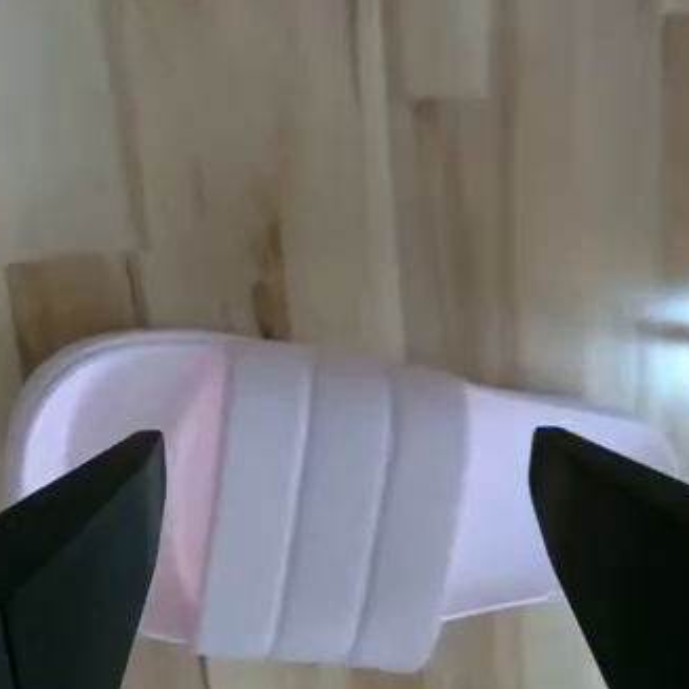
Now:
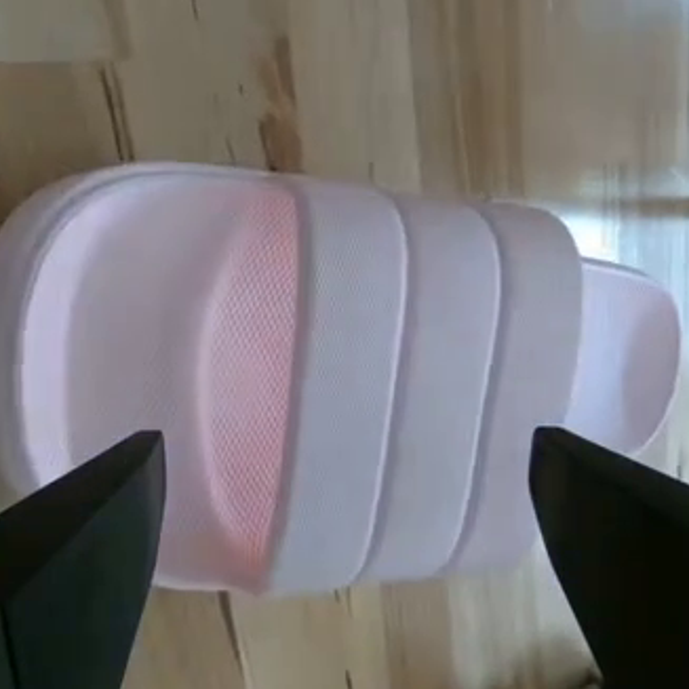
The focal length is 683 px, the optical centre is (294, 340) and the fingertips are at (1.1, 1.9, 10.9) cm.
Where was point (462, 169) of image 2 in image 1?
[448, 316]
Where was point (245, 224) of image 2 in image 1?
[207, 381]
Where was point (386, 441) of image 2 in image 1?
[287, 552]
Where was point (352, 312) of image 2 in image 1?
[255, 452]
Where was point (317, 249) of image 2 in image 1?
[234, 406]
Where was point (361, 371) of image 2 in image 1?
[261, 494]
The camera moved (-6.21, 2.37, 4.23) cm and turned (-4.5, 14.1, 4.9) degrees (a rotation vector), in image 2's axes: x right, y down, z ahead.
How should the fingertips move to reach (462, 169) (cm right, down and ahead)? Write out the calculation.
In image 1: (448, 316)
Lens distortion: small
Without the rotation = (448, 316) rotated by (4.5, -14.1, -4.9) degrees = (273, 257)
Shift in x = 273 − 462 = -189 px
Pixels from centre = 273 − 294 = -21 px
Depth = (focal length × move right − pixels from centre × move ahead) / shift = (683 × (-6.21) − (-21) × 4.23) / (-189) = (-4241.43 − (-88.83)) / (-189) = -4152.6 / (-189) = 22.0 cm
Right of the camera = (x − centre x) × depth / focal length = (462 − 294) × 22.0 / 683 = 5.4 cm
Down from the camera = (y − centre y) × depth / focal length = (169 − 340) × 22.0 / 683 = -5.5 cm
Offset = (right, down, depth) − fingertips = (5.4, -5.5, 22.0) − (1.1, 1.9, 10.9) = (4.3, -7.4, 11.1) cm
Between the fingers? no
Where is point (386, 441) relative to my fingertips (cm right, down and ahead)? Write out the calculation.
In image 1: (287, 552)
Lens distortion: small
Without the rotation = (287, 552) rotated by (4.5, -14.1, -4.9) degrees = (133, 507)
Shift in x = 133 − 386 = -253 px
Pixels from centre = 133 − 294 = -161 px
Depth = (focal length × move right − pixels from centre × move ahead) / shift = (683 × (-6.21) − (-161) × 4.23) / (-253) = (-4241.43 − (-681.03)) / (-253) = -3560.4 / (-253) = 14.1 cm
Right of the camera = (x − centre x) × depth / focal length = (386 − 294) × 14.1 / 683 = 1.9 cm
Down from the camera = (y − centre y) × depth / focal length = (441 − 340) × 14.1 / 683 = 2.1 cm
Offset = (right, down, depth) − fingertips = (1.9, 2.1, 14.1) − (1.1, 1.9, 10.9) = (0.8, 0.2, 3.2) cm
Between the fingers? no
